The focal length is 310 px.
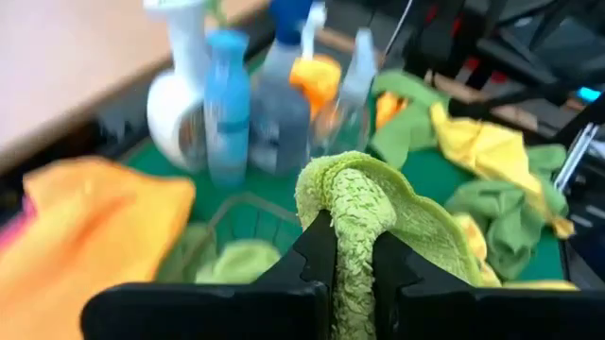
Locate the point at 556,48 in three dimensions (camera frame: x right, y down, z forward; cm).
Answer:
(75.1, -37.3, 90.6)

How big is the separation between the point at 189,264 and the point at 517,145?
0.610m

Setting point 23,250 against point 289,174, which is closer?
point 23,250

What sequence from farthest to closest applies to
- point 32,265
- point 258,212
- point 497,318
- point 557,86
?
point 557,86, point 258,212, point 32,265, point 497,318

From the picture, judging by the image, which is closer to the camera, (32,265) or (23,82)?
(32,265)

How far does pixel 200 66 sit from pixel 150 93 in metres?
0.092

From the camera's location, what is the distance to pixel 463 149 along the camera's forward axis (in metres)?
0.608

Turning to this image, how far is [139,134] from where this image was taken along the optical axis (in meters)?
0.517

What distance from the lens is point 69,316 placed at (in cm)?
23.0

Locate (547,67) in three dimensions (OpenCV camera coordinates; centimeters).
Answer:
(67.0, -29.2, 83.6)

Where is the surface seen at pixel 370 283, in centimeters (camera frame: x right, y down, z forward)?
(1.6, 2.7, 7.4)

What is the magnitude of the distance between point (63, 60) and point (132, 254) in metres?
0.500

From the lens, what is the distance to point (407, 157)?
609 millimetres

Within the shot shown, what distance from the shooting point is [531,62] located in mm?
857

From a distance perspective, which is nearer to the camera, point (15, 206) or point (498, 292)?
point (498, 292)

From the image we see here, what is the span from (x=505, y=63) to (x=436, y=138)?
0.466 meters

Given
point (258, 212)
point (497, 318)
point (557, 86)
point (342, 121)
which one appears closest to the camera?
point (497, 318)

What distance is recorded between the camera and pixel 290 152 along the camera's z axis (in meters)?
0.477

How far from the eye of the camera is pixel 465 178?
1.981 ft

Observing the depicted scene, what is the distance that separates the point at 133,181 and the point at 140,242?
0.310ft

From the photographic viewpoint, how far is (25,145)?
44.5 centimetres

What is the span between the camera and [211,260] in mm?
388

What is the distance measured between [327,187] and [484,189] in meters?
0.480
